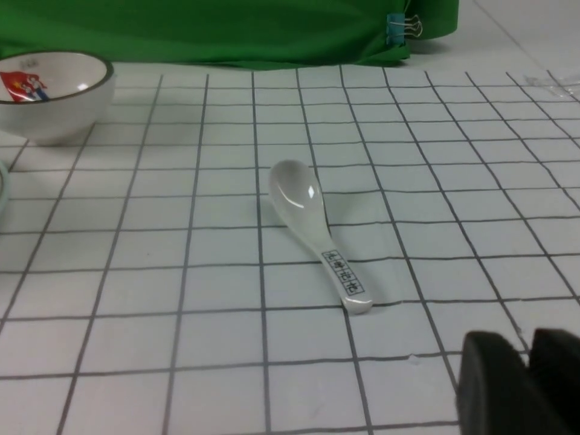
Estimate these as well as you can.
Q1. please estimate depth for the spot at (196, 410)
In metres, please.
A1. 0.273 m

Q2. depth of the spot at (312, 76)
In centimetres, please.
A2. 61.3 cm

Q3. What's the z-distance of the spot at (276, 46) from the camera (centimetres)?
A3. 62.5 cm

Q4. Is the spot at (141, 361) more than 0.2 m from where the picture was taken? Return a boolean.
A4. true

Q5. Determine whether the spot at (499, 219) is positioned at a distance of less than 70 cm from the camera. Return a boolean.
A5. true

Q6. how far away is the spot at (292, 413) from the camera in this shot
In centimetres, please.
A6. 27.2 cm

